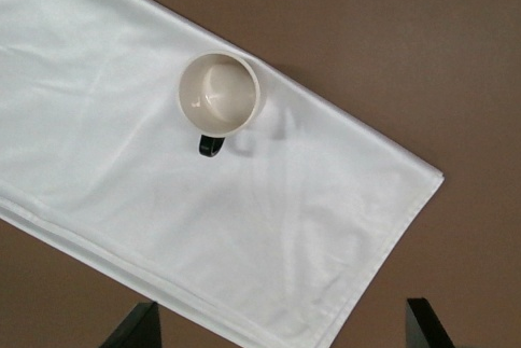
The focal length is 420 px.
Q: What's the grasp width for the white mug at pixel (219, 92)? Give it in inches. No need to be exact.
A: The white mug at pixel (219, 92): about 4 inches.
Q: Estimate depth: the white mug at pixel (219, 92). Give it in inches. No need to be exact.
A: 21 inches from the camera.
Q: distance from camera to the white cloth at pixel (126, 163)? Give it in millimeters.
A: Around 554 millimeters.
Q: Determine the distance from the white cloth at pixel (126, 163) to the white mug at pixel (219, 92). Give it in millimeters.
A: Roughly 159 millimeters in a straight line.
